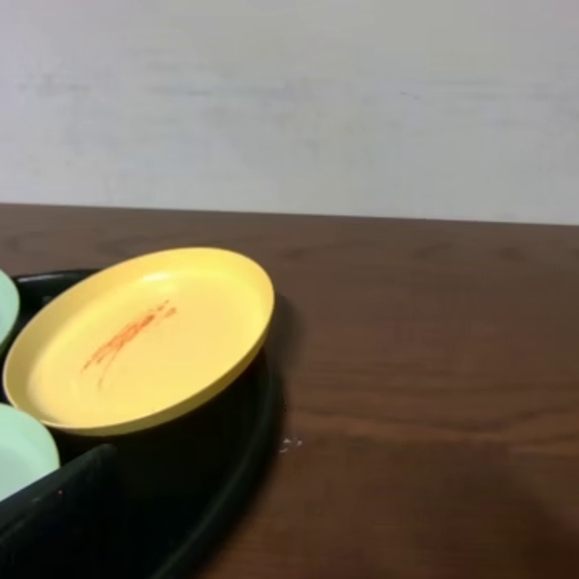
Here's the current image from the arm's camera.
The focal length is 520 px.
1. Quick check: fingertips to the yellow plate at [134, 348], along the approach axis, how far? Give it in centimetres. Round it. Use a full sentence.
Moving straight along its axis, the tool tip reaches the level of the yellow plate at [134, 348] after 25 centimetres.
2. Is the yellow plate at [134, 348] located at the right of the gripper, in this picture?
no
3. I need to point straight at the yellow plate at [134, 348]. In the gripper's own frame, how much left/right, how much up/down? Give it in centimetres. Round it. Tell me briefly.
It's 17 centimetres left and 12 centimetres down.
